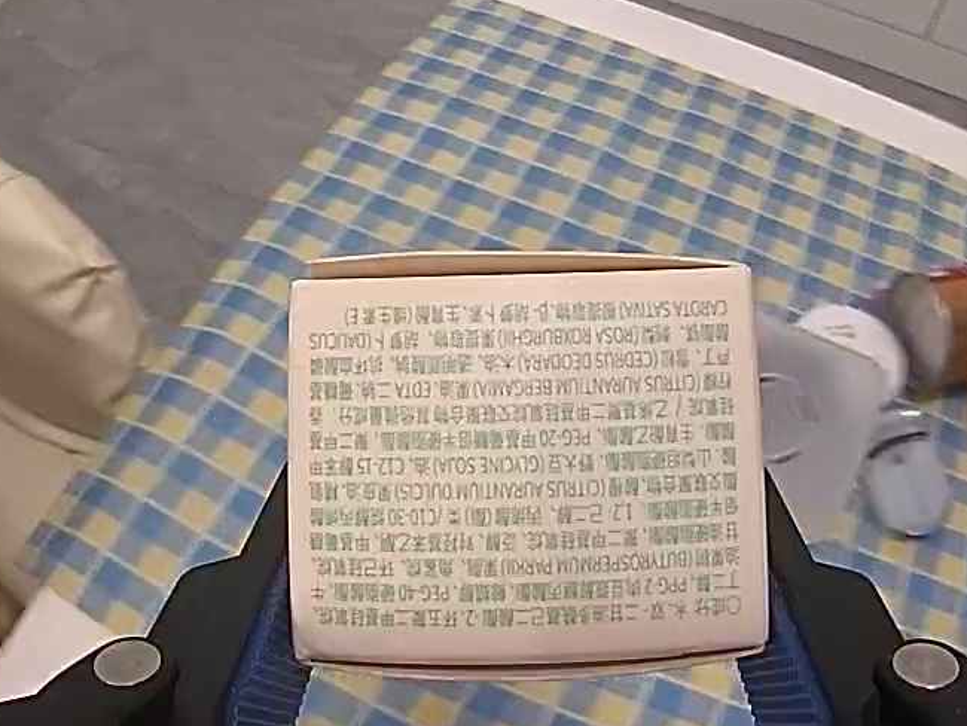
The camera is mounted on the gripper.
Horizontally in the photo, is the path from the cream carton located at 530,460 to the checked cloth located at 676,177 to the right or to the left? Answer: Right.
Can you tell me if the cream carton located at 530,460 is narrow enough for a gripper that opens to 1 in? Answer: No.
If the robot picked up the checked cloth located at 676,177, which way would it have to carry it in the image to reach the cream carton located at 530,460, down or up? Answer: Down.
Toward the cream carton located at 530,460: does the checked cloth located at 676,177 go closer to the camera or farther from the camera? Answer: Closer.
